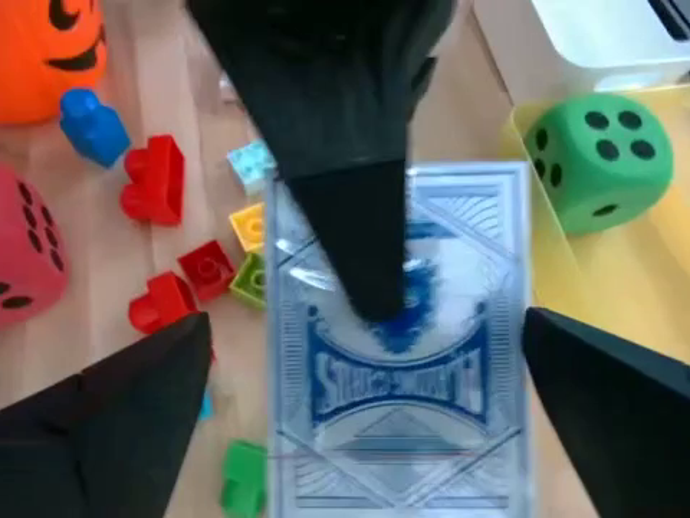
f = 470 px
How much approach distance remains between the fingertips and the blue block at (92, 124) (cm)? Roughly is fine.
The gripper's remaining advance to be level with the blue block at (92, 124) is 25cm.
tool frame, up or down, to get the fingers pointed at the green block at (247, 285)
In the gripper frame, the vertical direction toward the green block at (247, 285) is down.
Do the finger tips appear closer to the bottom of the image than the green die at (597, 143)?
Yes.
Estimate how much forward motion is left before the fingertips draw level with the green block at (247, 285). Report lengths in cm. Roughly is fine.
Only counting the approach direction, the green block at (247, 285) is forward of the fingertip plane by 20cm.
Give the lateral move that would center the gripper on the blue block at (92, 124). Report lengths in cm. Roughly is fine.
The sideways correction needed to align the end effector with the blue block at (92, 124) is 19cm to the left.
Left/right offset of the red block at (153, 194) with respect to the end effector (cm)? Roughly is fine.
Lining my fingers up with the red block at (153, 194) takes a sideways move of 14cm to the left.
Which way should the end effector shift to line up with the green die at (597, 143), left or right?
Horizontally, the green die at (597, 143) is offset from the gripper to the right.
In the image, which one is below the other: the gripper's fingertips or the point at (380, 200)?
The gripper's fingertips appear below the point at (380, 200) in the image.
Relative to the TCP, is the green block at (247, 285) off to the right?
No
